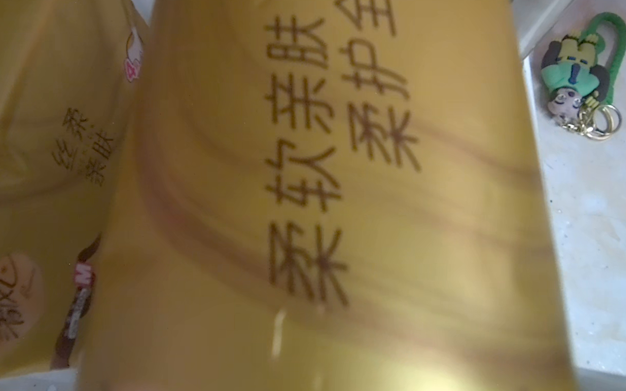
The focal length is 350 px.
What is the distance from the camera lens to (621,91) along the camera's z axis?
0.264m

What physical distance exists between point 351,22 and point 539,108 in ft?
0.879

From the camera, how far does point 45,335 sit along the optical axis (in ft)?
0.428

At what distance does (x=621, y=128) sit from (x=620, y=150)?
0.019m

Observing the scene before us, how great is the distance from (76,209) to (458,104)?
148mm

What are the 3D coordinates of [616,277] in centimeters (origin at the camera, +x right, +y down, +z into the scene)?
(19.7, 4.9, 22.6)

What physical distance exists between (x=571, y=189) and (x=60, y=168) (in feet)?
0.981

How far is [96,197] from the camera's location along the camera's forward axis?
15.4 cm

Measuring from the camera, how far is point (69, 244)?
140 mm

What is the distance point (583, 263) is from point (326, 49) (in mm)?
255

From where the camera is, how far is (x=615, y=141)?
0.252 meters

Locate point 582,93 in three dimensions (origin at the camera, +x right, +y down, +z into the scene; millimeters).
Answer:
(199, -71, 245)

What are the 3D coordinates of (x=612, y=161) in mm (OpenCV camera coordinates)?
(220, -24, 248)

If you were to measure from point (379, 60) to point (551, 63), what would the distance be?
275 mm

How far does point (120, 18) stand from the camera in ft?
0.521

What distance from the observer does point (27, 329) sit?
122 mm

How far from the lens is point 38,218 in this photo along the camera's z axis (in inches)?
4.92

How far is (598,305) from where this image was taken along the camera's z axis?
0.222 metres
